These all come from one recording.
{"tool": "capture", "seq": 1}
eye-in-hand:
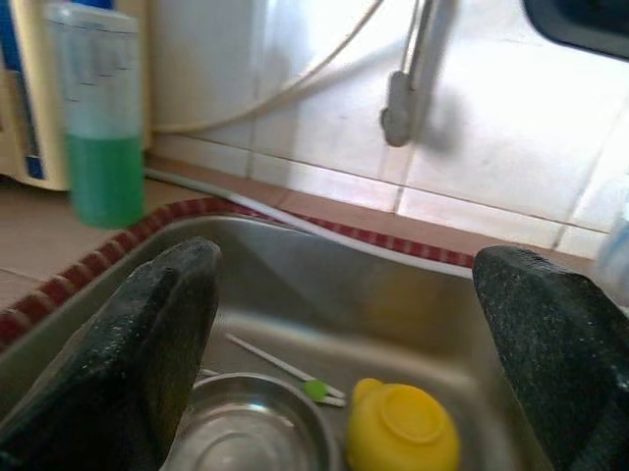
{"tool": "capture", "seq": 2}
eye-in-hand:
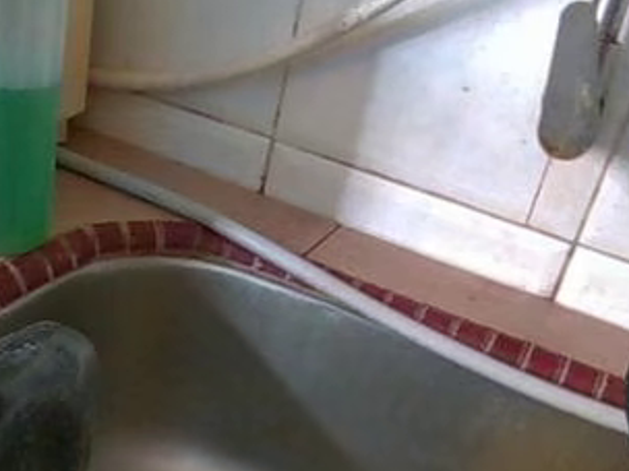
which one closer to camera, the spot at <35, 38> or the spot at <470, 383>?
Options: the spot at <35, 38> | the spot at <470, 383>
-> the spot at <35, 38>
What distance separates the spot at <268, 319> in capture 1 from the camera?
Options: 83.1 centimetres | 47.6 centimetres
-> 47.6 centimetres
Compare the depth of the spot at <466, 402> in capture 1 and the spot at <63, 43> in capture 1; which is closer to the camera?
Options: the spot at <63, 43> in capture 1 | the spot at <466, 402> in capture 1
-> the spot at <63, 43> in capture 1
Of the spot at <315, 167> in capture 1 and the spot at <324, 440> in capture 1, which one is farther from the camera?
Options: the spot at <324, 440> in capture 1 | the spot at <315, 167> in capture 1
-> the spot at <315, 167> in capture 1
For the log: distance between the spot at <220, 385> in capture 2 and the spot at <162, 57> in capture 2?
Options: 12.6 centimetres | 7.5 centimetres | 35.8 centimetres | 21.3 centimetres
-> 21.3 centimetres
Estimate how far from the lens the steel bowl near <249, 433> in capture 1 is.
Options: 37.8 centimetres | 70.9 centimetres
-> 37.8 centimetres
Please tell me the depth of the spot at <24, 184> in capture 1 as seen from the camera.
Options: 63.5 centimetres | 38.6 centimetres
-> 38.6 centimetres
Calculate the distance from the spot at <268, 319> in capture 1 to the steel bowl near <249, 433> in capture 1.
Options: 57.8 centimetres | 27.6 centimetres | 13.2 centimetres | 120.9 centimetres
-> 13.2 centimetres
